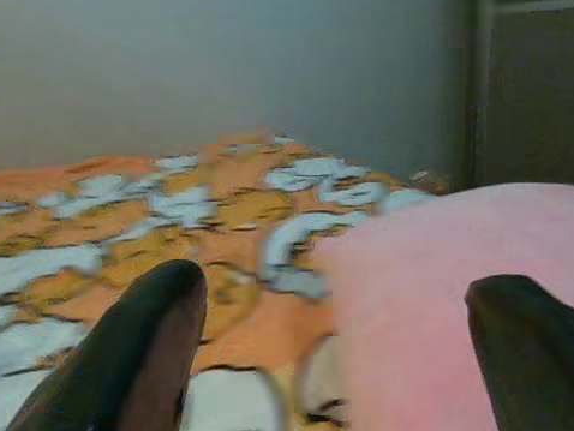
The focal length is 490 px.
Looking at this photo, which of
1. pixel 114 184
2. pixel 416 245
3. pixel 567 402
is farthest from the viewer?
pixel 114 184

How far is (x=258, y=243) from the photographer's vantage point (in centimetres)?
61.8

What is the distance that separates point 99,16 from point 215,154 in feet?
1.189

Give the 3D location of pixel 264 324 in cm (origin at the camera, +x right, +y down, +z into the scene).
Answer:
(-2.1, 10.4, 45.1)

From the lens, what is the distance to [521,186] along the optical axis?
36.9cm

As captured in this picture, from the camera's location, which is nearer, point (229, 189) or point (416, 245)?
point (416, 245)

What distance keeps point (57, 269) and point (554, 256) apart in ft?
1.925

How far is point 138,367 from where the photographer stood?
0.065 metres

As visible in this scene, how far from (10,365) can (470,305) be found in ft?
1.564

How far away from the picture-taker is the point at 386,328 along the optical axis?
25.2 centimetres

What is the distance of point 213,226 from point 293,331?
0.295 meters

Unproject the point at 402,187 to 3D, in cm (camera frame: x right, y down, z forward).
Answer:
(17.5, -4.0, 72.5)

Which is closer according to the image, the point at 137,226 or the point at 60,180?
the point at 137,226

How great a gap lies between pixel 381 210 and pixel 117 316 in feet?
1.957

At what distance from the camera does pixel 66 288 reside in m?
0.581

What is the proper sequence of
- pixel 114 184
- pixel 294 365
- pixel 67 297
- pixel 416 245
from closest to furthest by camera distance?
pixel 416 245 → pixel 294 365 → pixel 67 297 → pixel 114 184

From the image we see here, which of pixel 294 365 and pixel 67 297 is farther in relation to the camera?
pixel 67 297

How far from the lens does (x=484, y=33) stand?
1.249 metres

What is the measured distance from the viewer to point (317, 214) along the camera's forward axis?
0.674 m

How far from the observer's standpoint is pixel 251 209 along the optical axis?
72.6 centimetres

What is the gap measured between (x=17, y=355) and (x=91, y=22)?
0.765 m

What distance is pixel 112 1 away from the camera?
99.6 cm

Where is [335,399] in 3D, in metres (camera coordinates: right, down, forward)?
(0.036, 0.136, 0.345)
